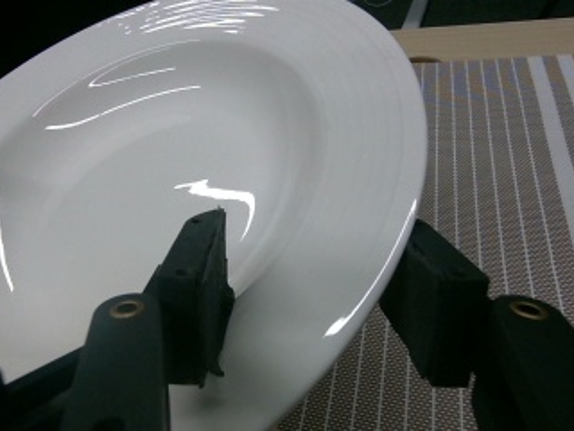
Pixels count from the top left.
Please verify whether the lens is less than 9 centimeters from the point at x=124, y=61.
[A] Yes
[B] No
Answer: B
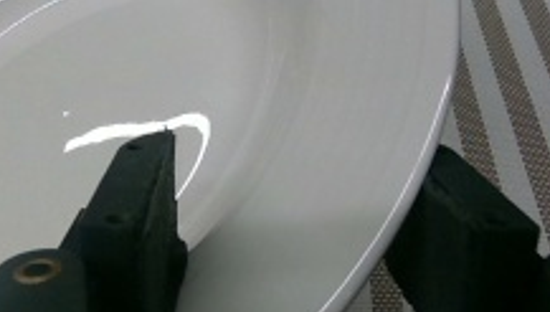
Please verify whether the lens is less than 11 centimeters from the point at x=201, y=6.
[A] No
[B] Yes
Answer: A
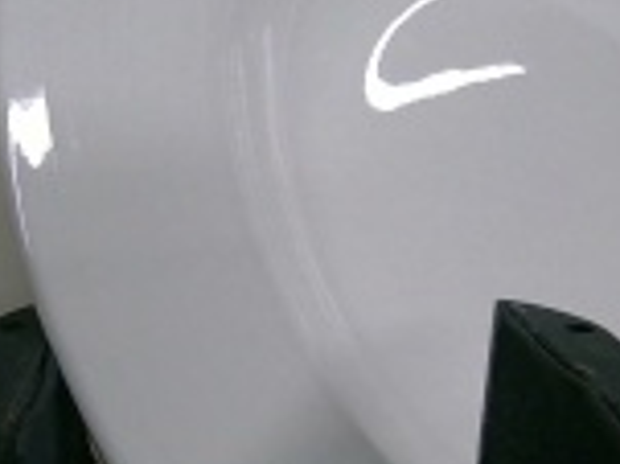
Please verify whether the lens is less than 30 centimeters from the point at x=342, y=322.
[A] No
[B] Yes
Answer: B
